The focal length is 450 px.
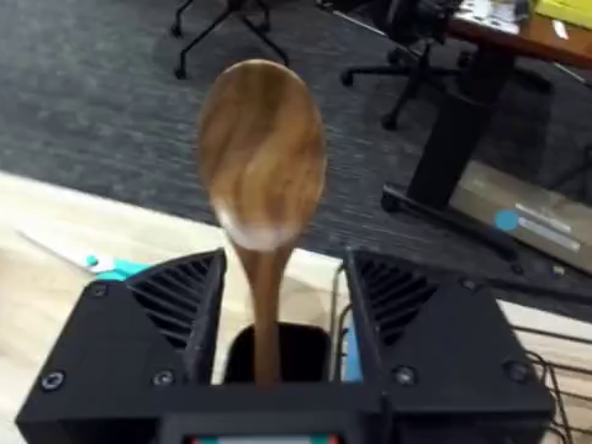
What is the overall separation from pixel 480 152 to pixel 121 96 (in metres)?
1.668

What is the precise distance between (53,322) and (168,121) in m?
1.732

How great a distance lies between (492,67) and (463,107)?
14.5 centimetres

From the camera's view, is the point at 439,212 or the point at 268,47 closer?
the point at 439,212

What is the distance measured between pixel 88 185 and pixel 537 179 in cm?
185.0

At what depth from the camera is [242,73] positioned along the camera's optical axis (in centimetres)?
23.0

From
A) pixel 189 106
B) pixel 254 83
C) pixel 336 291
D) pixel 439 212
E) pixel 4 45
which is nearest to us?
pixel 254 83

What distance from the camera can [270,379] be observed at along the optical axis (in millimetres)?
246

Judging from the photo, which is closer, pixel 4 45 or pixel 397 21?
pixel 397 21

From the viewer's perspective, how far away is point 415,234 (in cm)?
168.9

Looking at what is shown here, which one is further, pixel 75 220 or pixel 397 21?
pixel 397 21

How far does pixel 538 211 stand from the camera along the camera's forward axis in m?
1.678

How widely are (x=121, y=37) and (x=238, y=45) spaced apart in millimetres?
640

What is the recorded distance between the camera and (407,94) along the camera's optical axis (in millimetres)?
2149

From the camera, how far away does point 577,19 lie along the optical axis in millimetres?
1179

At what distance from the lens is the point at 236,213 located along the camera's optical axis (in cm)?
24.1

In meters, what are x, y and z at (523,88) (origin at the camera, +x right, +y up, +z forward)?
(1.253, 0.741, 2.527)

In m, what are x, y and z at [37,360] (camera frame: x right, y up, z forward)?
(-0.200, -0.107, 0.343)

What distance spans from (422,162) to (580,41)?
563mm

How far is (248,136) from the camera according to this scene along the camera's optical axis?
23.9 cm

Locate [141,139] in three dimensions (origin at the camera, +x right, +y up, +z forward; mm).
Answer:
(-652, 346, 1870)

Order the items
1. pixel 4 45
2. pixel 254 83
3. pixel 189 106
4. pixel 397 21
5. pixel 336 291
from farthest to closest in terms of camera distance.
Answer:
pixel 4 45, pixel 189 106, pixel 397 21, pixel 336 291, pixel 254 83

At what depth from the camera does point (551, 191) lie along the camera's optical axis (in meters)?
1.777
